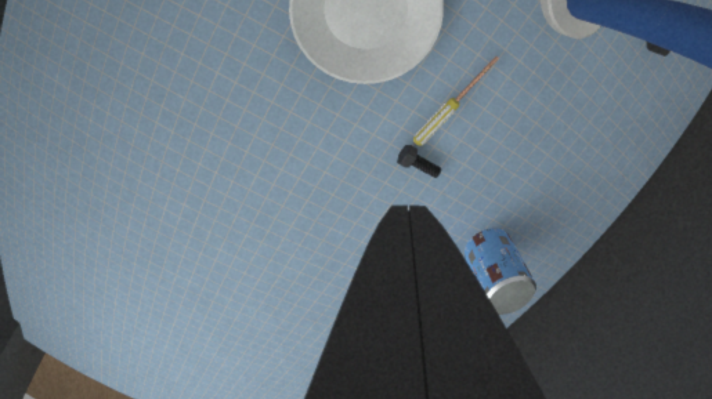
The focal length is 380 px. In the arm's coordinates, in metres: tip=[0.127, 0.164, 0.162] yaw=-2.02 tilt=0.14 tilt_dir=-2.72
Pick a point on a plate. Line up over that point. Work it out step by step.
Plate: at (365, 8)
Where the gripper would land: (370, 67)
Error right in the image ~ -0.005 m
Error up in the image ~ 0.062 m
Image right, in the arm's axes = (cos(yaw), sin(yaw)) = (cos(-2.02), sin(-2.02)) = (-0.434, -0.901)
Image up, in the arm's axes = (-sin(yaw), cos(yaw)) = (0.901, -0.434)
Move = error right * image right + error up * image up = -0.005 * (-0.434, -0.901) + 0.062 * (0.901, -0.434) = (0.058, -0.022) m
Target = tip + move = (0.127, 0.164) + (0.058, -0.022) = (0.185, 0.142) m
Distance to move = sqrt(0.058**2 + (-0.022)**2) = 0.062 m
Lined up before the move (within 0.02 m)? 0.062 >= 0.02, so no
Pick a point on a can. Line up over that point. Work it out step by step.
Can: at (501, 269)
Where the gripper would land: (370, 67)
Error right in the image ~ 0.162 m
Error up in the image ~ -0.236 m
Image right, in the arm's axes = (cos(yaw), sin(yaw)) = (cos(-2.02), sin(-2.02)) = (-0.434, -0.901)
Image up, in the arm's axes = (-sin(yaw), cos(yaw)) = (0.901, -0.434)
Move = error right * image right + error up * image up = 0.162 * (-0.434, -0.901) + (-0.236) * (0.901, -0.434) = (-0.283, -0.044) m
Target = tip + move = (0.127, 0.164) + (-0.283, -0.044) = (-0.156, 0.120) m
Distance to move = sqrt((-0.283)**2 + (-0.044)**2) = 0.286 m
Lined up before the move (within 0.02 m)? 0.286 >= 0.02, so no
